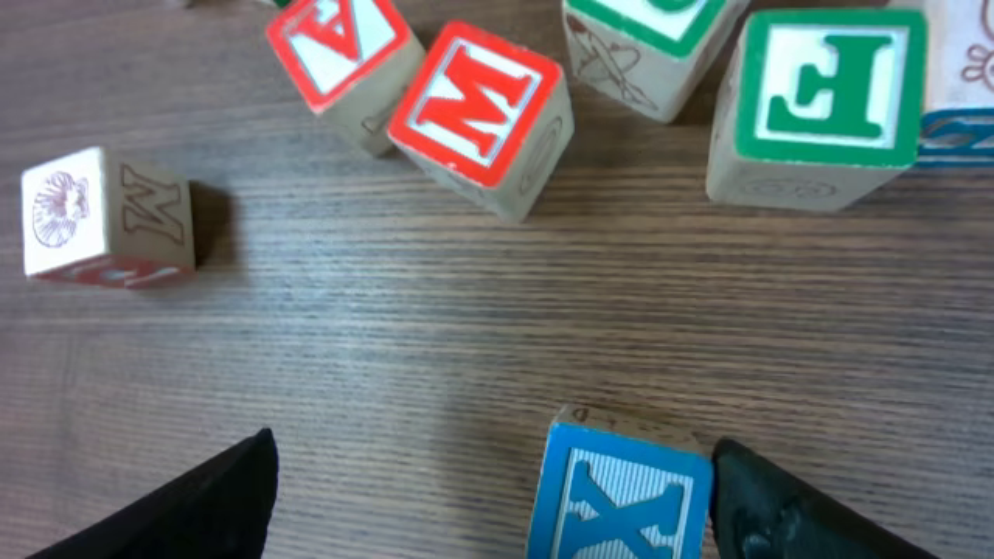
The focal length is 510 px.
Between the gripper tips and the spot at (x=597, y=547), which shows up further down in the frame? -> The spot at (x=597, y=547).
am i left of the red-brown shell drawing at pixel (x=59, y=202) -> Nope.
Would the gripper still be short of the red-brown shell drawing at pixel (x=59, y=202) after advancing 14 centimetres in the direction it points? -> Nope.
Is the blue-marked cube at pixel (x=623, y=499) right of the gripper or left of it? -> right
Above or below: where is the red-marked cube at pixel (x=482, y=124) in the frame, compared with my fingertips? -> Above.
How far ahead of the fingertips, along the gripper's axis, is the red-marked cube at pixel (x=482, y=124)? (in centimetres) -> 4.0
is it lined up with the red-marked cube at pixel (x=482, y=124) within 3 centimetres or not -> Nope.
